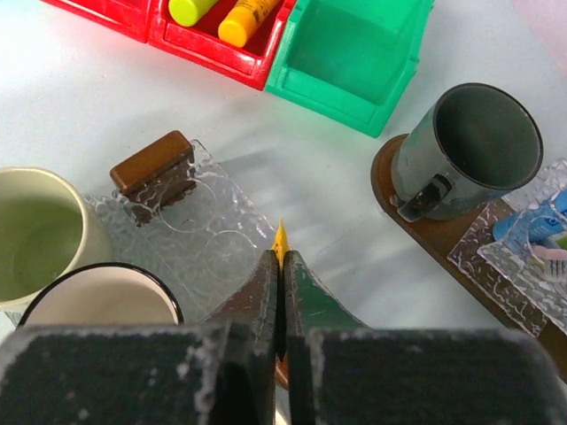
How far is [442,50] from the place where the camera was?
458 mm

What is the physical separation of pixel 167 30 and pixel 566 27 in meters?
0.486

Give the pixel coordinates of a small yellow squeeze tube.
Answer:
(282, 237)

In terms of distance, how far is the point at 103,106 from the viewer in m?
0.361

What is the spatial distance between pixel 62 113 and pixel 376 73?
1.062 ft

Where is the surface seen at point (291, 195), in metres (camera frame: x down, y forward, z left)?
(-0.016, 0.359, -0.008)

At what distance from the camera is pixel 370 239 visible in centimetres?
35.6

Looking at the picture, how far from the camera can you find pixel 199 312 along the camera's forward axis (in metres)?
0.303

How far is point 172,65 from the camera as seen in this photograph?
1.277ft

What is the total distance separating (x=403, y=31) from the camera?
41.8cm

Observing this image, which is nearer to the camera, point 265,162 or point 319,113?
point 265,162

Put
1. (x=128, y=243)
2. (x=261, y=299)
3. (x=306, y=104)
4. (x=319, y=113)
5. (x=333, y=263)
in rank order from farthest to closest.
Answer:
(x=319, y=113), (x=306, y=104), (x=333, y=263), (x=128, y=243), (x=261, y=299)

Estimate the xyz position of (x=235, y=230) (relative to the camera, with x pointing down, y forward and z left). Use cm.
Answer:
(1.5, 32.5, 4.1)

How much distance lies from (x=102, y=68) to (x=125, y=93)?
37mm

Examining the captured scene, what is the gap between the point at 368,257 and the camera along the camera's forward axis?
35.0 cm

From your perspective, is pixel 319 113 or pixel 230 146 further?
pixel 319 113

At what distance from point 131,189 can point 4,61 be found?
22.8cm

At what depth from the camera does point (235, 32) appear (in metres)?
0.352
